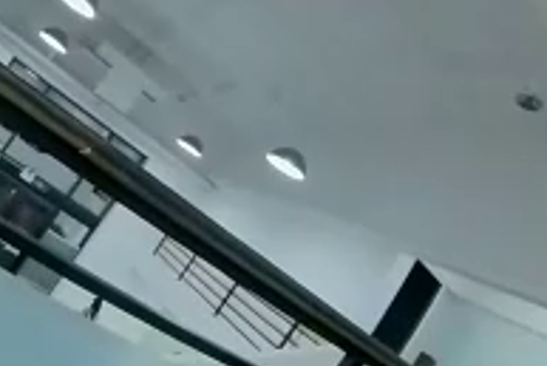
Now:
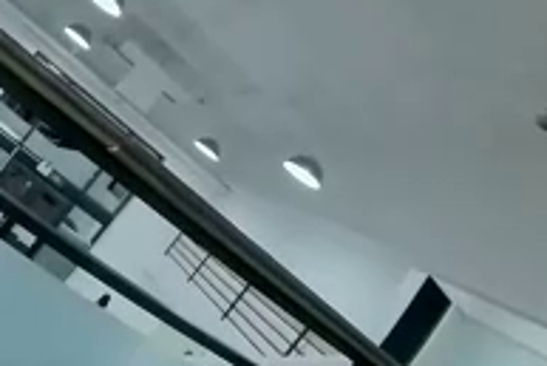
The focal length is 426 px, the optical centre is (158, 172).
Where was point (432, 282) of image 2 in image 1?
[421, 266]
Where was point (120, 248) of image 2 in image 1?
[107, 252]
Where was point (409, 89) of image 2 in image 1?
[387, 75]
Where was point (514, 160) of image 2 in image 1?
[495, 139]
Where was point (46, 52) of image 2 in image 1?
[23, 58]
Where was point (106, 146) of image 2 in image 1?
[84, 153]
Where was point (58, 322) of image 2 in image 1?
[43, 333]
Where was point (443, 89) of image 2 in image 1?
[421, 73]
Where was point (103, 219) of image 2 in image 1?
[89, 223]
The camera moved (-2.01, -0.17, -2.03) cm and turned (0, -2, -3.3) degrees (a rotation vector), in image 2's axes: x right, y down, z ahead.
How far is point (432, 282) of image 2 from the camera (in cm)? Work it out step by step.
In image 1: (421, 266)
Lens distortion: too large to triangulate
Estimated depth: about 421.5 cm
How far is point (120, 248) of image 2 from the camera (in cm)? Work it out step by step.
In image 1: (107, 252)
Lens distortion: small
With the camera's turn undone = (107, 252) rotated by (0, 2, 3.3) degrees = (118, 249)
Disparity in x = 118 - 120 = -2 px, too small to triangulate
Estimated depth: about 726.1 cm
